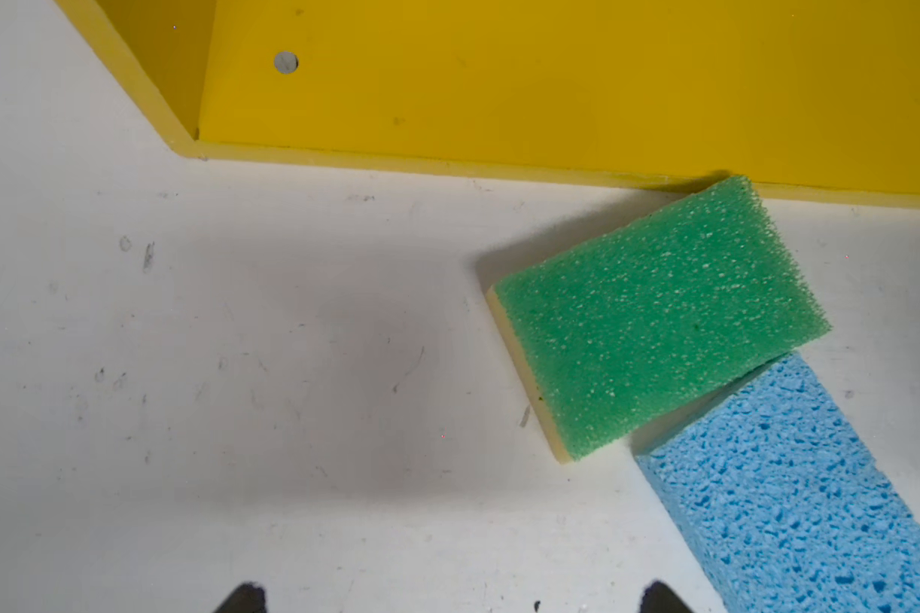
<question>Is the green sponge seen at (679, 300) inside a full-height crop that spans from the image's right edge to the gripper?</question>
<answer>yes</answer>
<question>In the camera's view, which direction should the gripper travel to get farther from the green sponge seen at (679, 300), left or right?</question>
<answer>left</answer>
